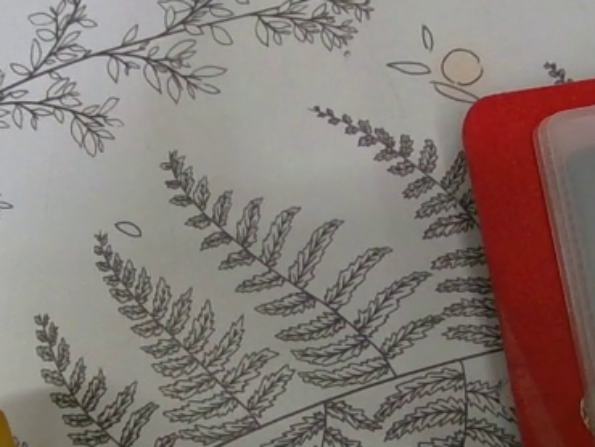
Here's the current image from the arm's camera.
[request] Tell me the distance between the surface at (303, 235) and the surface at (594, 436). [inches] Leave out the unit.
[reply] 2.3
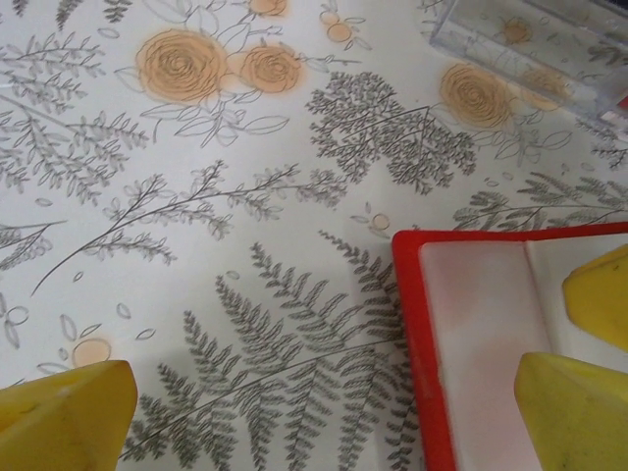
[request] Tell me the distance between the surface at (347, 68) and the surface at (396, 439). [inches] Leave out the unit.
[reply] 6.7
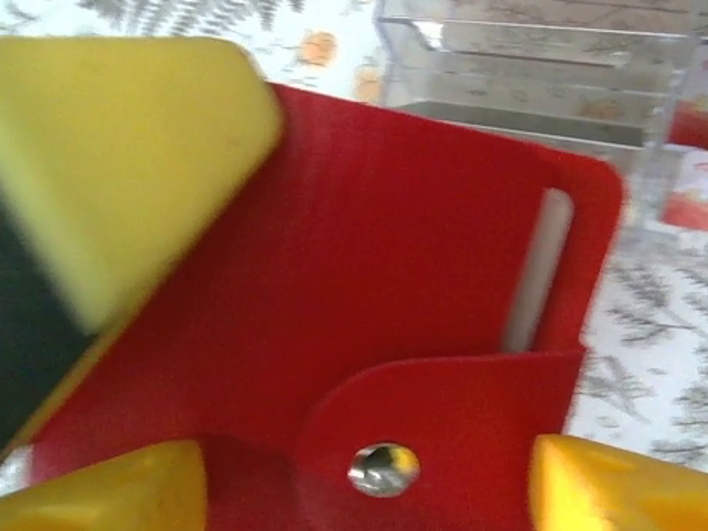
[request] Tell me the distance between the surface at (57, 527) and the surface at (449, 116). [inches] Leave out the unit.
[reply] 9.2
